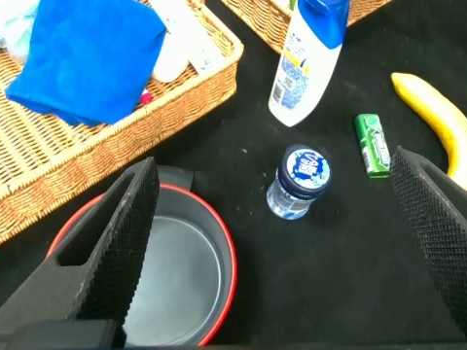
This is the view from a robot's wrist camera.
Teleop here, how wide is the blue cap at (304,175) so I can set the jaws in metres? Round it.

From the image, the width of the blue cap at (304,175) is estimated at 0.04 m.

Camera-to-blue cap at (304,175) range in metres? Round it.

The distance between the camera and the blue cap at (304,175) comes out to 0.28 m.

